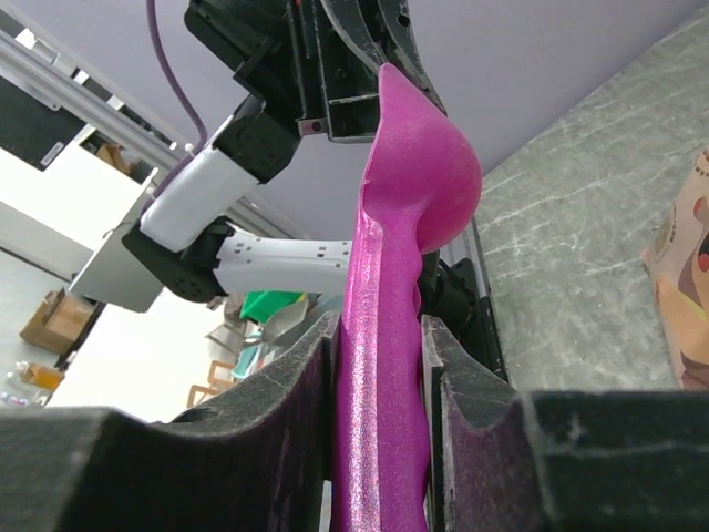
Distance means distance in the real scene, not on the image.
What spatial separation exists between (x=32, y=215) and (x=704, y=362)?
3342mm

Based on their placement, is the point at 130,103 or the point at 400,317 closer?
the point at 400,317

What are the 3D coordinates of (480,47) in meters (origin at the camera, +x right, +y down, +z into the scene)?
(0.180, -0.312, 0.665)

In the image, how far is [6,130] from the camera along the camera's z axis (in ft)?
3.004

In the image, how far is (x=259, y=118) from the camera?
1.277 ft

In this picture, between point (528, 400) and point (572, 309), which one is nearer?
point (528, 400)

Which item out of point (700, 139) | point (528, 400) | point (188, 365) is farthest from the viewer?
point (188, 365)

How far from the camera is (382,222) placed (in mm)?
159

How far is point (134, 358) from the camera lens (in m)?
2.452

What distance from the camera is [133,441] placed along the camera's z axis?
0.039 meters

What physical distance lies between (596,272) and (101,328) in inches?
108.46

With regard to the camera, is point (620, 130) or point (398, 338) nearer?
point (398, 338)

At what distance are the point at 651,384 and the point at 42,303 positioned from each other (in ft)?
10.616

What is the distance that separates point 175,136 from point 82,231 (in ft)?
8.434

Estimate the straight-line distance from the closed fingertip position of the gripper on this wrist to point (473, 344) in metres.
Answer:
0.440

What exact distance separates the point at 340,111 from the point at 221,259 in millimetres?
337

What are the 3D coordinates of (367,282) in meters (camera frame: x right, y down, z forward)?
(0.004, 0.005, 0.139)

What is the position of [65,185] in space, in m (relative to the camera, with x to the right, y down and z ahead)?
(-1.707, -0.480, 3.037)

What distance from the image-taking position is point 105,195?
10.268 feet

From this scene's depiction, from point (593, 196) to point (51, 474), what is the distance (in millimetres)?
609

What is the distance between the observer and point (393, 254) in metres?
0.148

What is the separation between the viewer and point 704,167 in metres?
0.312

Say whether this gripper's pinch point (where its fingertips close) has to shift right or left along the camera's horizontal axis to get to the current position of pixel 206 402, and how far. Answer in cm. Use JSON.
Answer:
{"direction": "left", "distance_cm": 3.5}

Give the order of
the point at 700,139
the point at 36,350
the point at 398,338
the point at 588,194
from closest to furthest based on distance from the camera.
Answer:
1. the point at 398,338
2. the point at 700,139
3. the point at 588,194
4. the point at 36,350

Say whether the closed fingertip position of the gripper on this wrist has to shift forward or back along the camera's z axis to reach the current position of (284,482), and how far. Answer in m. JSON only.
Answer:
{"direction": "back", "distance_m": 0.079}

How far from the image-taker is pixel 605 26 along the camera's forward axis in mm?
626

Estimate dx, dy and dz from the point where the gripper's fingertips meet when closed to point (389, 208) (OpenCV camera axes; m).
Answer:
(0.002, -0.038, 0.016)
